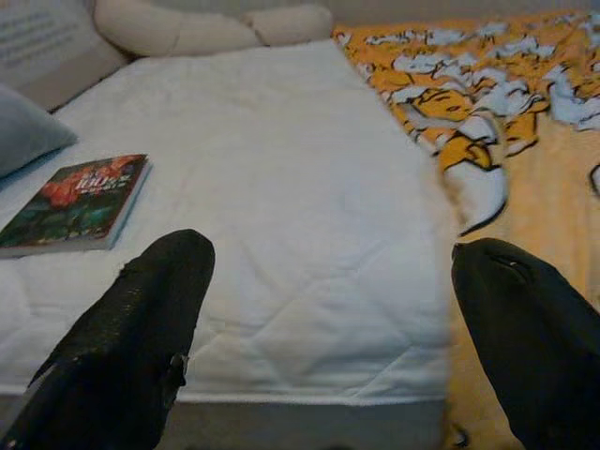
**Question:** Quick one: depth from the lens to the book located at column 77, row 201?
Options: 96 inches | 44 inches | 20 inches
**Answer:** 20 inches

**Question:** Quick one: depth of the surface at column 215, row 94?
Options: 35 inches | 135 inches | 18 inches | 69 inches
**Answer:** 35 inches

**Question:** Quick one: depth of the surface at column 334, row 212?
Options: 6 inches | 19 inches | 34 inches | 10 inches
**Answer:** 19 inches

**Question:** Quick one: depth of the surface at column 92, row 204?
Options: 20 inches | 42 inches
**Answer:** 20 inches

